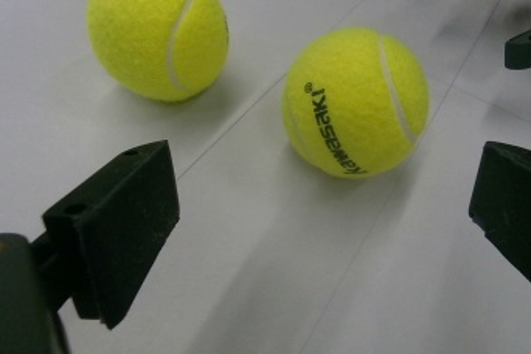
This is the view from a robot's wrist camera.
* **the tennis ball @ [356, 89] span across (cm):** 6.2
